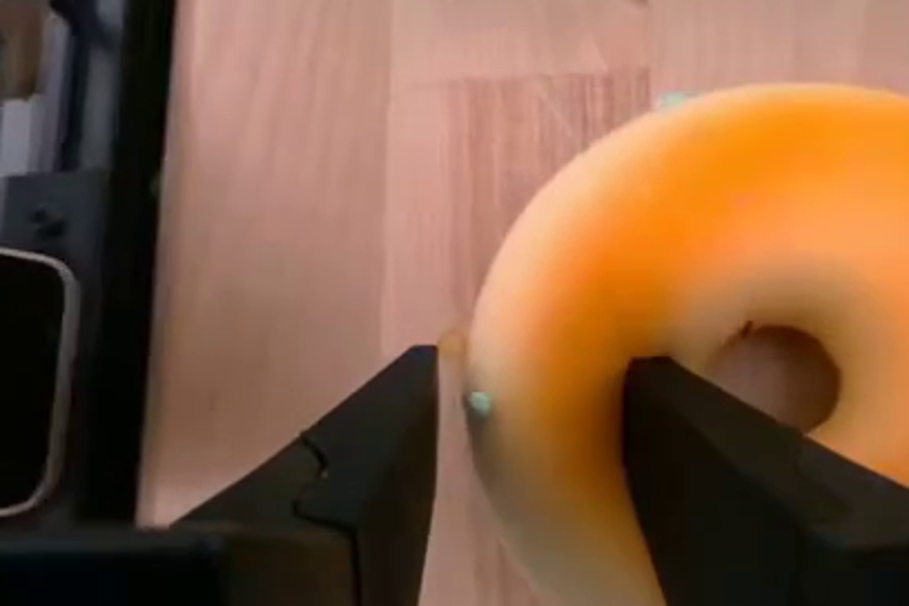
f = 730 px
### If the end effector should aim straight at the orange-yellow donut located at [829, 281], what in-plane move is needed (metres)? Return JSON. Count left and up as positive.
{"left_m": -0.036, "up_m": 0.020}

